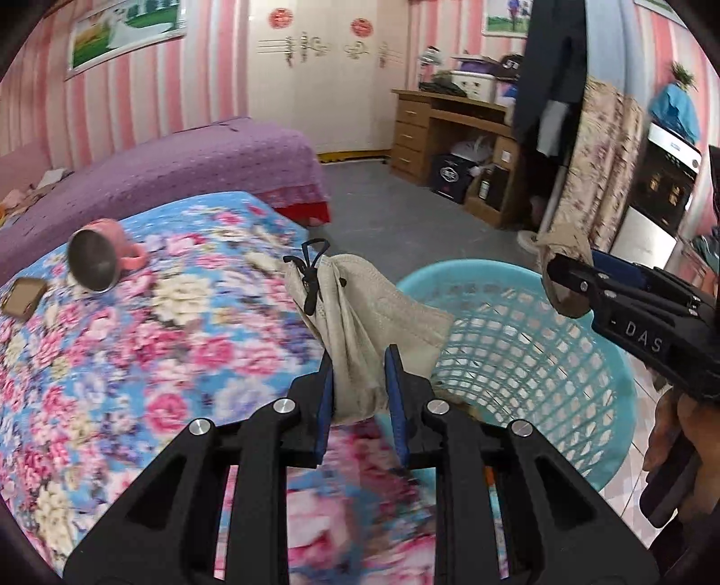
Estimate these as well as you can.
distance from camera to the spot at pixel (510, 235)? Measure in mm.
1466 mm

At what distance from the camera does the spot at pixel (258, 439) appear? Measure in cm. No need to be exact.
6 cm

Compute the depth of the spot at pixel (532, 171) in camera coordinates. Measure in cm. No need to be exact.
133 cm

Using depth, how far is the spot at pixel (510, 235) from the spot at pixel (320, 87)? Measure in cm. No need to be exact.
194 cm

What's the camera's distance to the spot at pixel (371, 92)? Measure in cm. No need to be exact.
218 cm

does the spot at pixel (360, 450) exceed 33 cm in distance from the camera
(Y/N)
N

